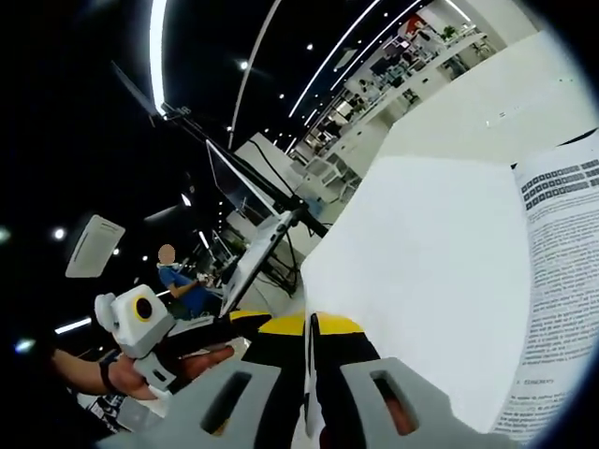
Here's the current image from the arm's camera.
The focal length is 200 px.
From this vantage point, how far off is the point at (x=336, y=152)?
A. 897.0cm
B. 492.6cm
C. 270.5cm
C
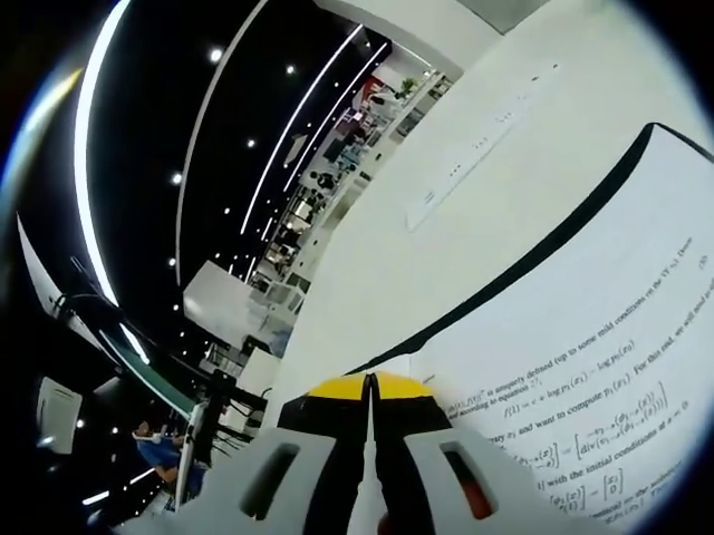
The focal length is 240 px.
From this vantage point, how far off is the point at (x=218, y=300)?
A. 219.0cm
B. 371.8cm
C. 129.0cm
B
